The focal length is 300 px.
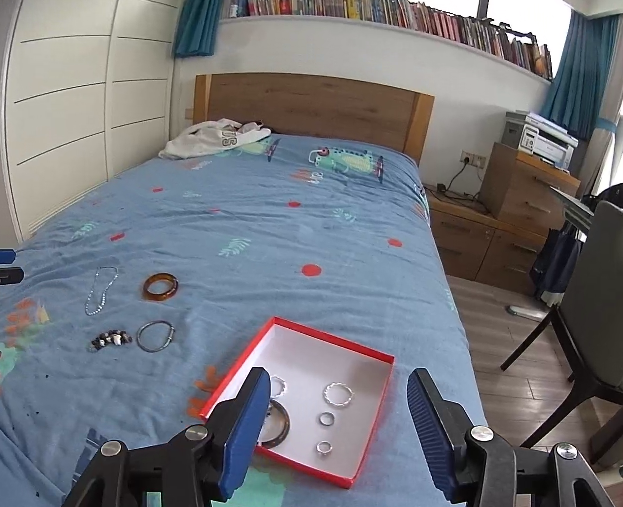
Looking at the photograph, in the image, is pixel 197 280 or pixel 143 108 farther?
pixel 143 108

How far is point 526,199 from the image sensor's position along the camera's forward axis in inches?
54.28

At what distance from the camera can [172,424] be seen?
32.8 centimetres

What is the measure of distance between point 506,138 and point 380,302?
1.636 metres

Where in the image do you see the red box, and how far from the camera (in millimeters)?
(364, 352), 432 millimeters

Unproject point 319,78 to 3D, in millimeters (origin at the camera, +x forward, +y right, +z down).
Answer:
(1668, 26, -1090)

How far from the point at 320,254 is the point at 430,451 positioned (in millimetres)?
670

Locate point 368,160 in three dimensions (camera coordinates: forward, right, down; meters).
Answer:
(1.454, 0.274, -0.471)

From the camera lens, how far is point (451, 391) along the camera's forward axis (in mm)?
411

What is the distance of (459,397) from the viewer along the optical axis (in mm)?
403

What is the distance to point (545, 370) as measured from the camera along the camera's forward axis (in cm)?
106.0

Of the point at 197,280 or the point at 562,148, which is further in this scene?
the point at 562,148

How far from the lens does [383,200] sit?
1184mm

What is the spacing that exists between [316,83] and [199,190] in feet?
3.669

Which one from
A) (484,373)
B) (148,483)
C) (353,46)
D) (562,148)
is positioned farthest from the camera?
(353,46)

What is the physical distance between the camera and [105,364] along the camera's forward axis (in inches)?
15.28

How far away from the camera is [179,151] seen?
4.950 ft

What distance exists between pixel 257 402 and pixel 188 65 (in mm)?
2414
